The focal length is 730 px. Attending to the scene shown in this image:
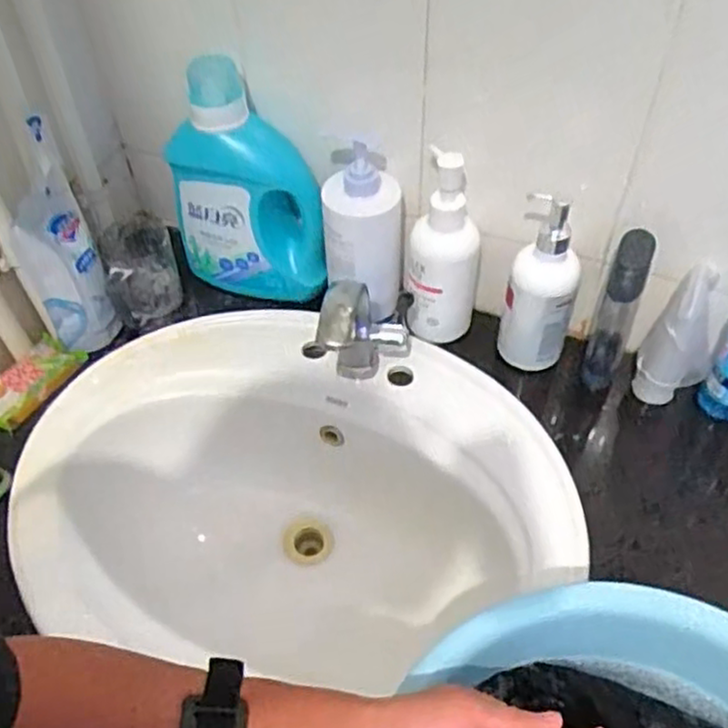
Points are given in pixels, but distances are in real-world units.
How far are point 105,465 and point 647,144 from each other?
623 millimetres

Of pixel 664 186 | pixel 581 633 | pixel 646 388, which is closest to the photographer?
pixel 581 633

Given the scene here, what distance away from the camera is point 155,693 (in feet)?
1.324

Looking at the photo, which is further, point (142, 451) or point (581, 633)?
point (142, 451)

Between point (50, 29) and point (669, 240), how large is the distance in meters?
0.687

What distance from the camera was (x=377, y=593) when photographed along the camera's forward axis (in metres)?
0.745

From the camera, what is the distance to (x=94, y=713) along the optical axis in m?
0.388

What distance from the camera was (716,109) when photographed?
60.7 centimetres

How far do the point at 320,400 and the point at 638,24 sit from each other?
444 mm

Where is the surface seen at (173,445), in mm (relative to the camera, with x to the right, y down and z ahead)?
(-209, 90, 788)

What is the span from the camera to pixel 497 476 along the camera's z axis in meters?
0.691

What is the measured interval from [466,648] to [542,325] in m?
0.364

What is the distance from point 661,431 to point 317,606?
41.7 centimetres

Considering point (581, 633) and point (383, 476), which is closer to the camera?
point (581, 633)

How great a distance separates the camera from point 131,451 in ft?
2.564

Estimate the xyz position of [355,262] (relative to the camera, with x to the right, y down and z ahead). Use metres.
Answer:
(-0.009, -0.106, 0.758)

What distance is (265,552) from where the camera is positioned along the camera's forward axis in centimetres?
80.2

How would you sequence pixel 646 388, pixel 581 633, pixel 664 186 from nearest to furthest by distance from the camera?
1. pixel 581 633
2. pixel 664 186
3. pixel 646 388

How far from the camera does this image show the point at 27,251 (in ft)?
2.340

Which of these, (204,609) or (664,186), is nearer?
(664,186)

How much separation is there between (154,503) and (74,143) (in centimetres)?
42.2

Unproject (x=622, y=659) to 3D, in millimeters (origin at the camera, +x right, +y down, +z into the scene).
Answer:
(187, 214, 532)

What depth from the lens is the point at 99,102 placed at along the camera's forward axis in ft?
2.903
